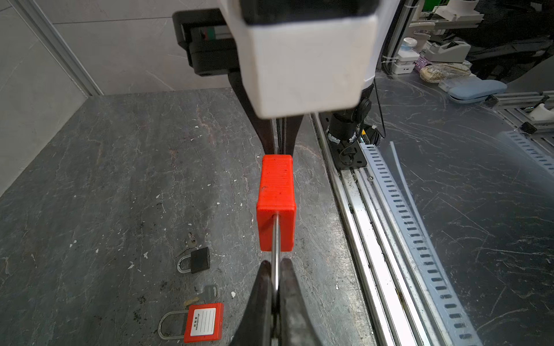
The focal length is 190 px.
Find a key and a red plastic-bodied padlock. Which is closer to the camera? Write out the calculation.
Key: pixel (208, 296), depth ≈ 29.7 cm
Red plastic-bodied padlock: pixel (275, 197), depth ≈ 10.1 cm
Comparison: 10.1 < 29.7
Answer: red plastic-bodied padlock
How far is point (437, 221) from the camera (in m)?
0.360
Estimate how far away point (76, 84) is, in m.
0.624
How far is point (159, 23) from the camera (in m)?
0.570
